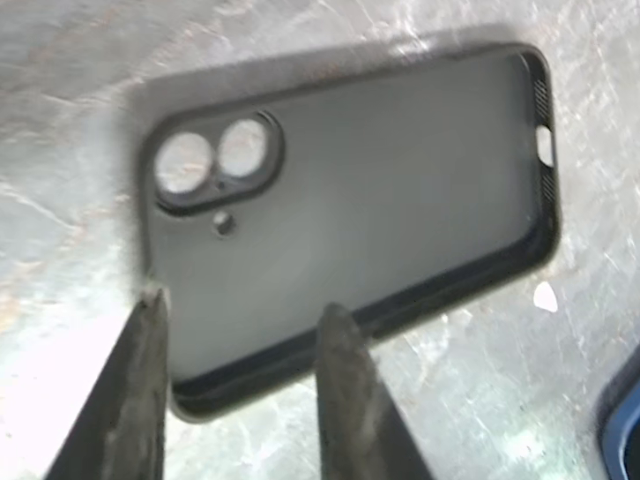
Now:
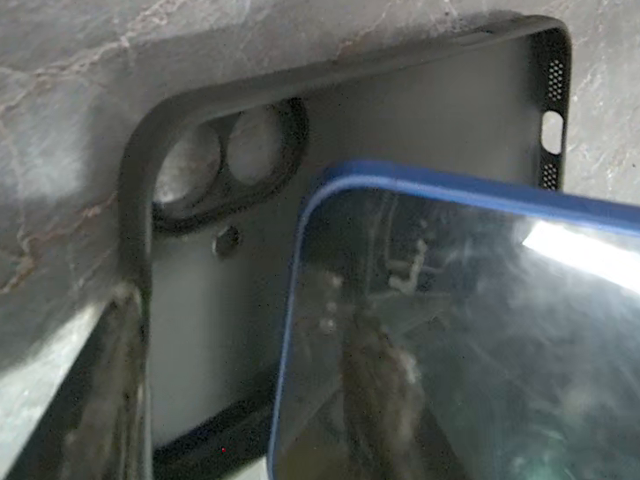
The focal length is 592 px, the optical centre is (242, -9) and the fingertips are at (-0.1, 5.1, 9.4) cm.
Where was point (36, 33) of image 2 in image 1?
[77, 75]
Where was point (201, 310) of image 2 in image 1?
[207, 278]
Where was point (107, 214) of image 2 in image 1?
[133, 200]
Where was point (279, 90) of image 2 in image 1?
[256, 109]
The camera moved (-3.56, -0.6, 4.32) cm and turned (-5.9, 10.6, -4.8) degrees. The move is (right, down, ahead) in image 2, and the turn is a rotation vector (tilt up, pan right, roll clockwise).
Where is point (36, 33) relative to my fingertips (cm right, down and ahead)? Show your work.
Match in image 1: (77, 75)
Lens distortion: small
Without the rotation = (77, 75) rotated by (5.9, -10.6, 4.8) degrees = (-51, -2)
Disparity in x = -51 - 36 = -87 px
Pixels from centre = -51 - 242 = -293 px
Depth = (focal length * move right - pixels from centre * move ahead) / disparity = (592 * (-3.56) - (-293) * 4.32) / (-87) = (-2107.52 - (-1265.76)) / (-87) = -841.76 / (-87) = 9.7 cm
Right of the camera = (x - centre x) * depth / focal length = (36 - 242) * 9.7 / 592 = -3.4 cm
Down from the camera = (y - centre y) * depth / focal length = (33 - (-9)) * 9.7 / 592 = 0.7 cm
From the fingertips = (right, down, depth) - fingertips = (-3.4, 0.7, 9.7) - (-0.1, 5.1, 9.4) = (-3.3, -4.4, 0.3) cm
Between the fingers? no
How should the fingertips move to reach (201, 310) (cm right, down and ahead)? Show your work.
Match in image 1: (207, 278)
Lens distortion: small
Without the rotation = (207, 278) rotated by (5.9, -10.6, 4.8) degrees = (77, 205)
Disparity in x = 77 - 201 = -124 px
Pixels from centre = 77 - 242 = -165 px
Depth = (focal length * move right - pixels from centre * move ahead) / disparity = (592 * (-3.56) - (-165) * 4.32) / (-124) = (-2107.52 - (-712.8)) / (-124) = -1394.72 / (-124) = 11.2 cm
Right of the camera ≈ -0.8 cm
Down from the camera ≈ 5.6 cm
From the fingertips = (right, down, depth) - fingertips = (-0.8, 5.6, 11.2) - (-0.1, 5.1, 9.4) = (-0.7, 0.5, 1.8) cm
Between the fingers? maybe
